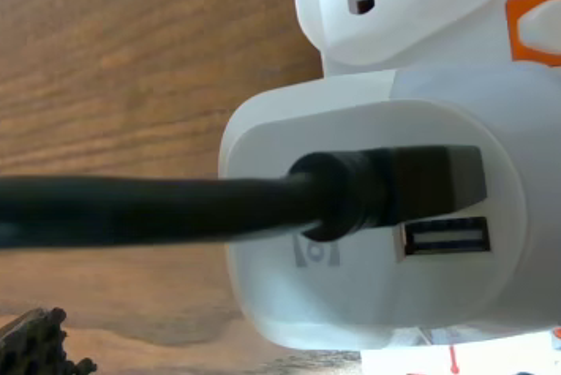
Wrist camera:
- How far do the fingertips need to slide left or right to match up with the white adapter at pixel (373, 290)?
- 0.012 m right
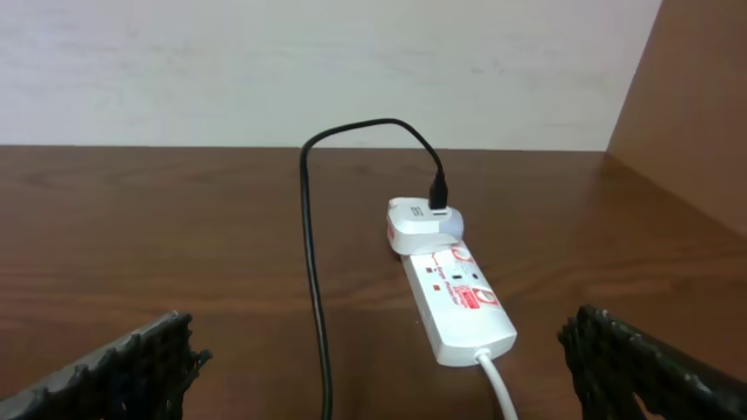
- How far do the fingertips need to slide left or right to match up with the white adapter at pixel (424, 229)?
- 0.047 m right
